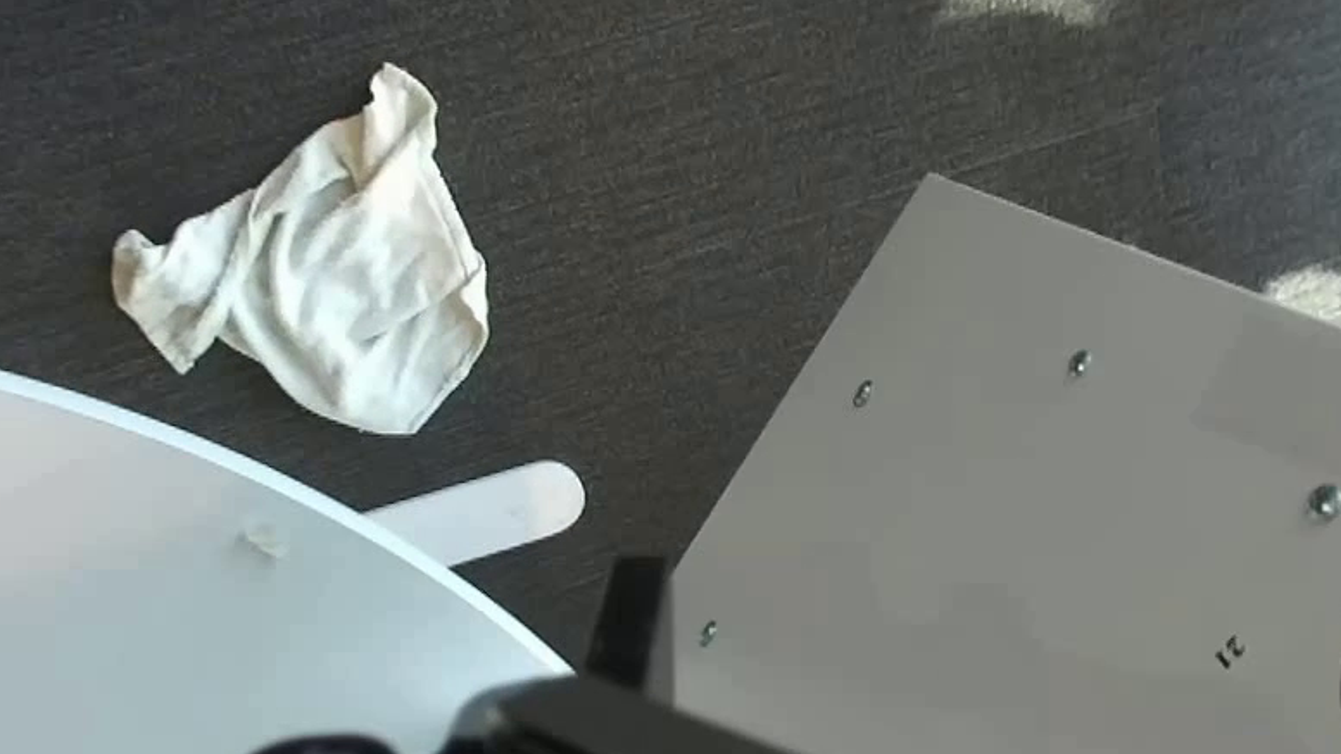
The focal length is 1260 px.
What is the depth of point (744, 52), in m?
1.25
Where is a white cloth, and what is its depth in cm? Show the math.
Position in the image: (325, 268)
Endpoints: (262, 180), (420, 425)
Apparent span = √((420 - 262)² + (425 - 180)²) = 292 px
Actual span ≈ 27.0 cm
Depth = focal length · actual span / apparent span = 1260 · 27.0 / 292 = 116.5 cm
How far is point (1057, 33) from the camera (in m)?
1.33
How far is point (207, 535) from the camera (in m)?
0.49
